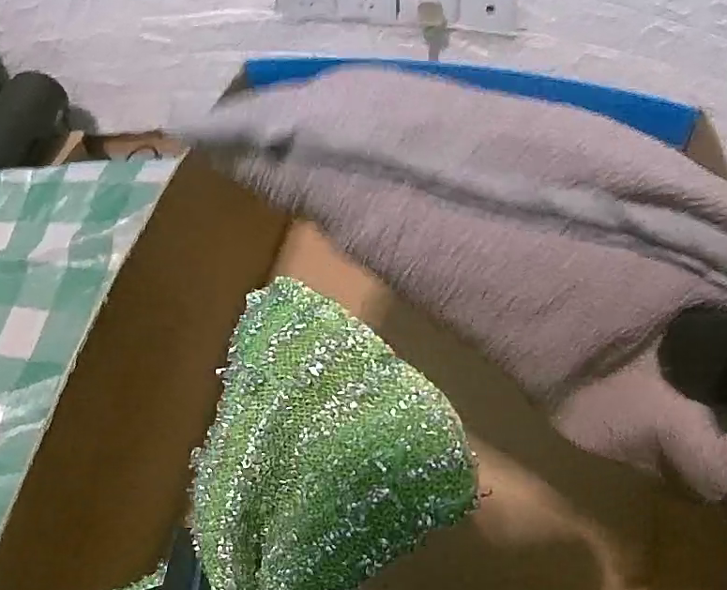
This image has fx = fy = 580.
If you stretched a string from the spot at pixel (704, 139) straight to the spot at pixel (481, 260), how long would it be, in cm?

18.0

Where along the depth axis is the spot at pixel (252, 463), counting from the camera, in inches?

3.7

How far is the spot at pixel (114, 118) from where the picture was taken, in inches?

36.2

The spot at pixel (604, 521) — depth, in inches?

9.2

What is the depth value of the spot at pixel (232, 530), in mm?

90

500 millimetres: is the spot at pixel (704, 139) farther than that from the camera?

No

